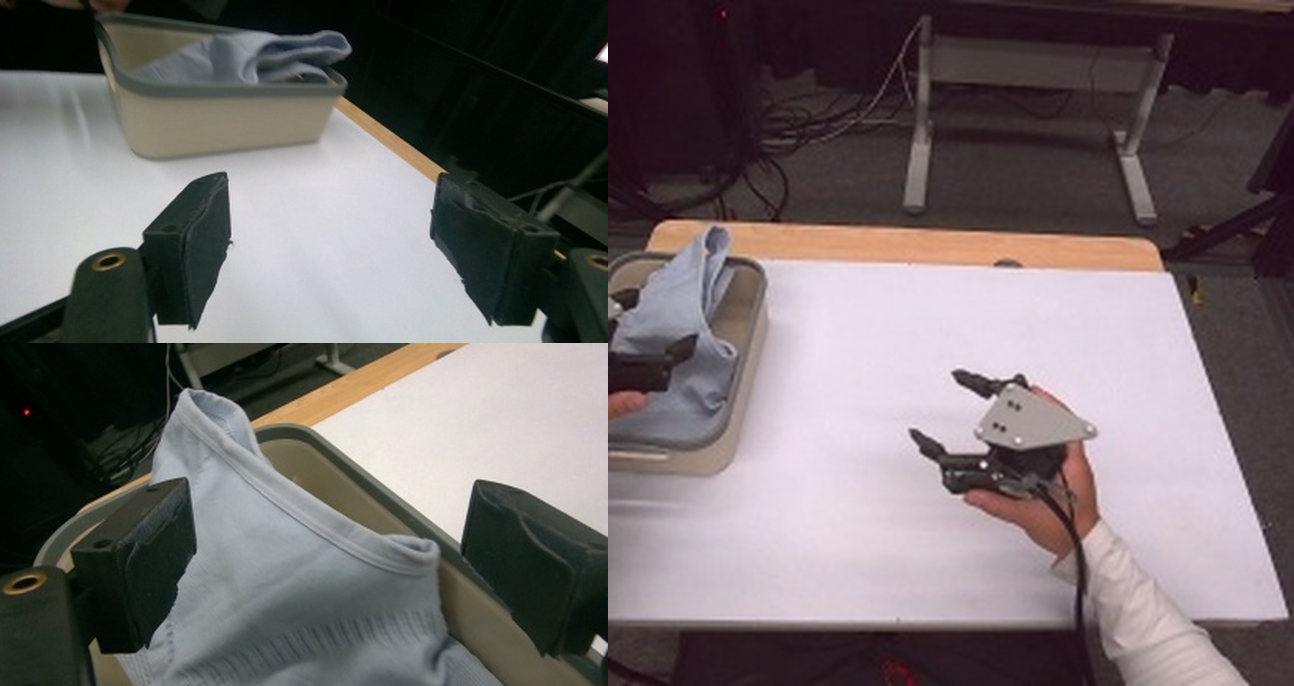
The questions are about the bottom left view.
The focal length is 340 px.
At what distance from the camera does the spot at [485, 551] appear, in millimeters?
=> 92 mm, roughly.
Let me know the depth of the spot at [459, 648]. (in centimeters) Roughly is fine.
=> Roughly 18 cm.
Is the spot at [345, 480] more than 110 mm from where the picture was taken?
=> Yes.
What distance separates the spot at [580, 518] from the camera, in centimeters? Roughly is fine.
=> Its depth is about 26 cm.
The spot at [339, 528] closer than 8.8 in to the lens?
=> Yes.
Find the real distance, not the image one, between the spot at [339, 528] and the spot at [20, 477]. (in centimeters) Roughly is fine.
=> Looks like 136 cm.
